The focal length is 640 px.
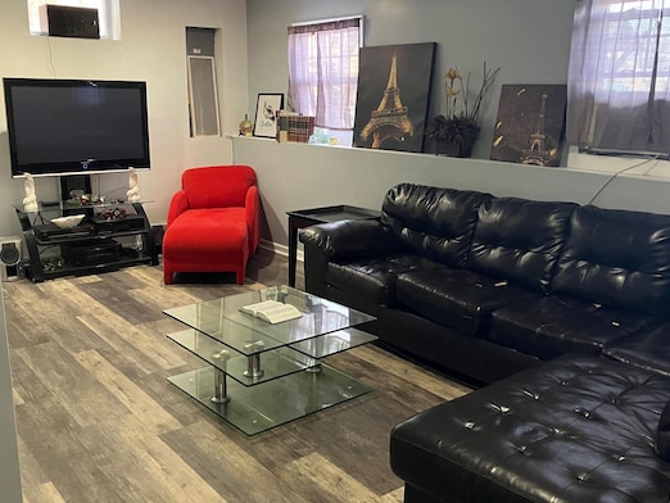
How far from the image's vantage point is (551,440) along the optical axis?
198cm

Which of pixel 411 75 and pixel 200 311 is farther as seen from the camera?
pixel 411 75

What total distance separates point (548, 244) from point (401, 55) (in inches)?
81.1

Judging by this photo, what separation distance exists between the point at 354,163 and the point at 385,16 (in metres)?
1.14

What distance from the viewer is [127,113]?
215 inches

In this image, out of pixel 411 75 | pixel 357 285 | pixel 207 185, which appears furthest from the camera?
pixel 207 185

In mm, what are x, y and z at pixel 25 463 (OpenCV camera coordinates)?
(-1256, 861, 2558)

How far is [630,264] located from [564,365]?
0.89 m

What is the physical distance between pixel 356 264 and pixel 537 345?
132 cm

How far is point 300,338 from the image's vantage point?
298 cm

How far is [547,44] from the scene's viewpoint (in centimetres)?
399

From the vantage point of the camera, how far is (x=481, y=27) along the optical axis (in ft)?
14.2

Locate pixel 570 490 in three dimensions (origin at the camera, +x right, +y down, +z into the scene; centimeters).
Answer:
(61, 62, 171)

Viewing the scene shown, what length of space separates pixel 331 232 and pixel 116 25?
10.1 ft

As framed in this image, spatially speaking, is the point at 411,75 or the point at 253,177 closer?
the point at 411,75

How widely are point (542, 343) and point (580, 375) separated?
1.59ft

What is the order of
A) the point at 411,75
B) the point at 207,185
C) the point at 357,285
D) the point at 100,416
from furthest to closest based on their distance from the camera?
the point at 207,185 > the point at 411,75 > the point at 357,285 > the point at 100,416

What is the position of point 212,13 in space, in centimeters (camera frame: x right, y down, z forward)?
(-116, -226, 605)

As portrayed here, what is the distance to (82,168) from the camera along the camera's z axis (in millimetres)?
5288

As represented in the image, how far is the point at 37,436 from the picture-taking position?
276 cm

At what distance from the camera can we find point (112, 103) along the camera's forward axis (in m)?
5.37

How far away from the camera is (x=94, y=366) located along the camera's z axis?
3498 mm

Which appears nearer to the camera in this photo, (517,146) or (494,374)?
(494,374)
